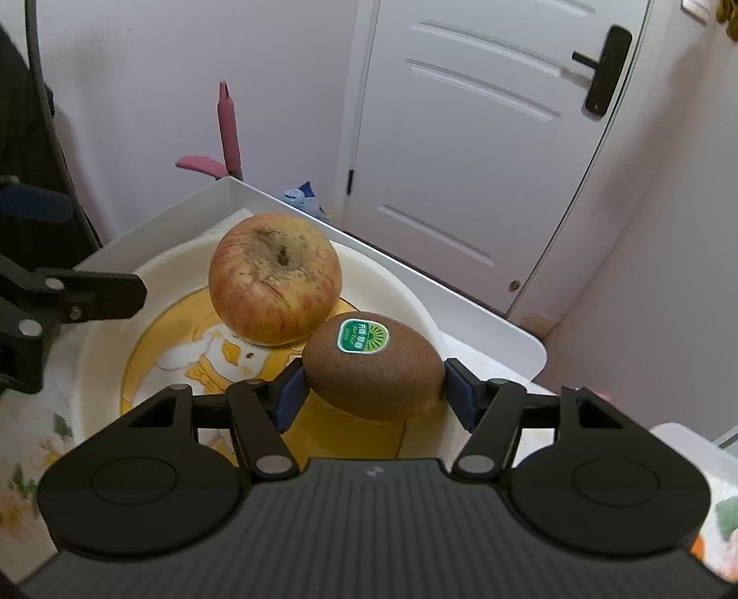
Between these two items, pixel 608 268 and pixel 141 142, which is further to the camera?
pixel 608 268

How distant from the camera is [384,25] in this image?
33.42 inches

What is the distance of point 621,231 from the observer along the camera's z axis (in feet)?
2.750

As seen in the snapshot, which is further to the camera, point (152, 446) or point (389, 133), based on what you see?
point (389, 133)

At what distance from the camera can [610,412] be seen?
6.7 cm

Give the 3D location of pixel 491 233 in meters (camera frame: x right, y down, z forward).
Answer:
(0.402, -0.171, 1.110)

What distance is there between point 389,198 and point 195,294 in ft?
3.674

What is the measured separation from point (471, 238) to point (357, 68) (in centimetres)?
70.8

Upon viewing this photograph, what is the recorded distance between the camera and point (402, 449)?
15.6cm

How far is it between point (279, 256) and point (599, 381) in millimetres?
745

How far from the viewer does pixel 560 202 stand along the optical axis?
0.911 m

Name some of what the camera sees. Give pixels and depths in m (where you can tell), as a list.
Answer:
- bowl [99,337]: 0.143 m
- flower-patterned cloth [28,461]
- apple [275,290]: 0.151 m
- brown kiwi [376,367]: 0.118 m

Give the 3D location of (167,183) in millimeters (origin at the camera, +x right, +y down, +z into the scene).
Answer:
(-476, -233, 667)

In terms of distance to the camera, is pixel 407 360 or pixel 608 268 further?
pixel 608 268

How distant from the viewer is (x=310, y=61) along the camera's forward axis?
33.04 inches

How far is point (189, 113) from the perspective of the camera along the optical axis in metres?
0.615

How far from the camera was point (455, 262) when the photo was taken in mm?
1270

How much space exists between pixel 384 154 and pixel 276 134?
0.400 meters
